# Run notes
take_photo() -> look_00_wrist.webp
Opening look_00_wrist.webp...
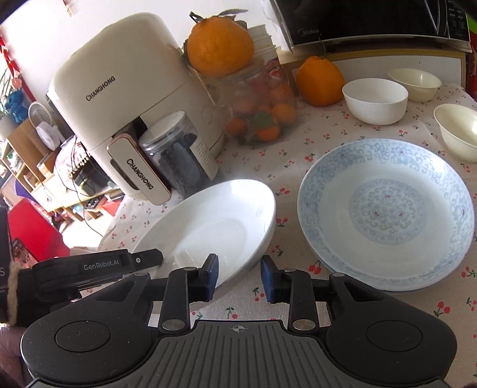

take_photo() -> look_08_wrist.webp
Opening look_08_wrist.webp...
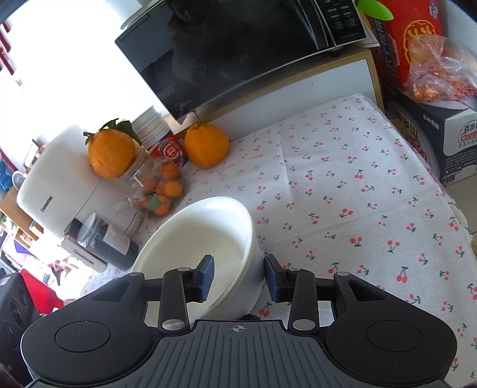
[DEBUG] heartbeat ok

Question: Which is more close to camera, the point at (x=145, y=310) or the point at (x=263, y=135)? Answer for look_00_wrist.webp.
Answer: The closer one is the point at (x=145, y=310).

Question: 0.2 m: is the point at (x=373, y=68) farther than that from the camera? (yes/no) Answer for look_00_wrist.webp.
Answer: Yes.

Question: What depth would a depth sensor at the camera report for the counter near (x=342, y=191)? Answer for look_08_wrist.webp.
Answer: The depth is 0.270 m.

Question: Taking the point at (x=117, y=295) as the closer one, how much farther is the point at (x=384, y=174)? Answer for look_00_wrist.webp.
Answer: Close to 0.136 m.

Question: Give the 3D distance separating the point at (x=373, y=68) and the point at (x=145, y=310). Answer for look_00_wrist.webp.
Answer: Best guess: 0.544 m.

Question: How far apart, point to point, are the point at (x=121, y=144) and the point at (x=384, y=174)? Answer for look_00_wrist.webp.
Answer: That's roughly 0.308 m.

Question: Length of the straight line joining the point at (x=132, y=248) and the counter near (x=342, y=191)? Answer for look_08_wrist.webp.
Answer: 0.397 m or so.

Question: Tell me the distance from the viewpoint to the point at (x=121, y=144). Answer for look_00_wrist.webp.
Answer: The depth is 0.238 m.

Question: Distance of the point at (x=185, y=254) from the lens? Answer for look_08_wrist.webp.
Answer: Its depth is about 0.176 m.

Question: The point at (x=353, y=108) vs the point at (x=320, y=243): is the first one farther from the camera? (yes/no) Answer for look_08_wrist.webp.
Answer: Yes.

